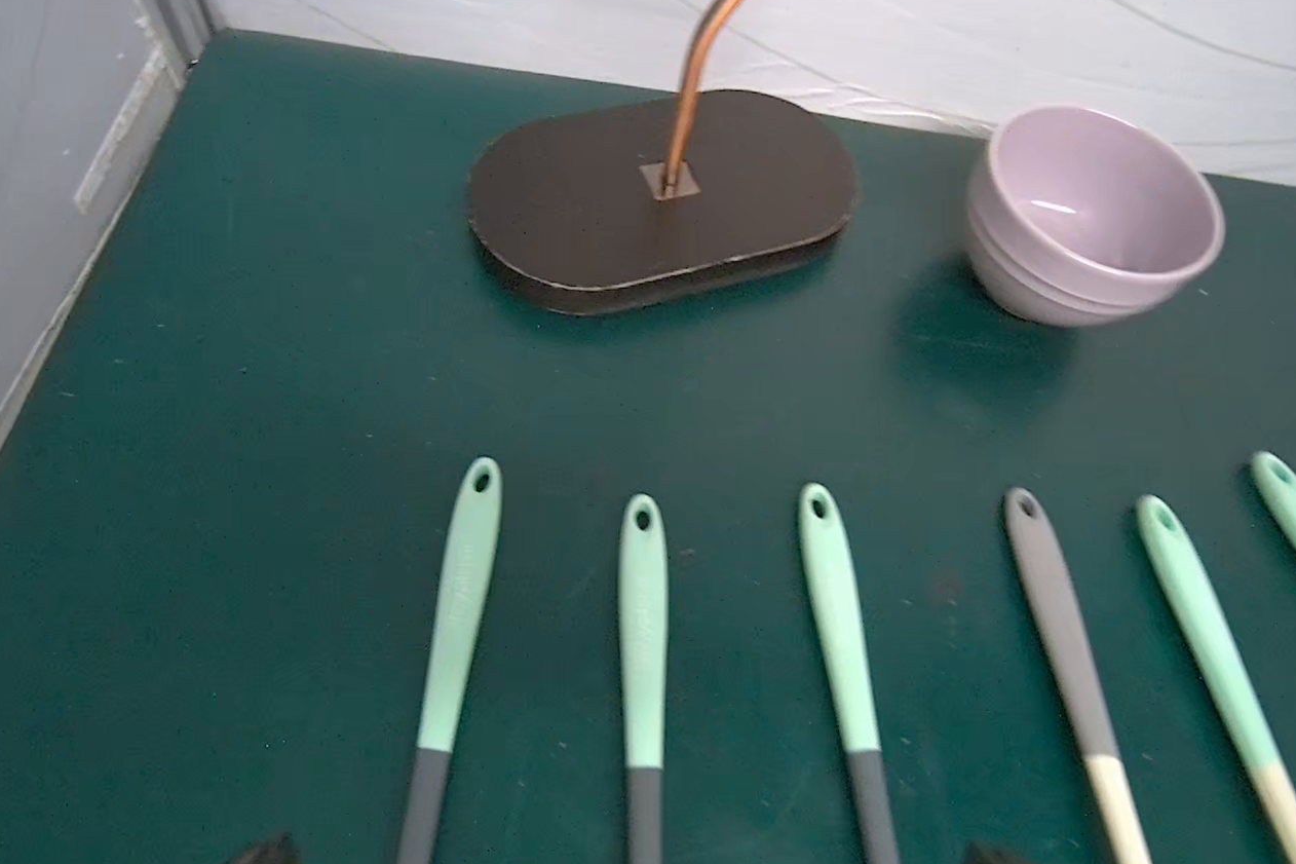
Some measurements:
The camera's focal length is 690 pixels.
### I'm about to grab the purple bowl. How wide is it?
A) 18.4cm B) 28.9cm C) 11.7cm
C

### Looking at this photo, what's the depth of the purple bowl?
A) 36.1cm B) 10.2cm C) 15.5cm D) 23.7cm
A

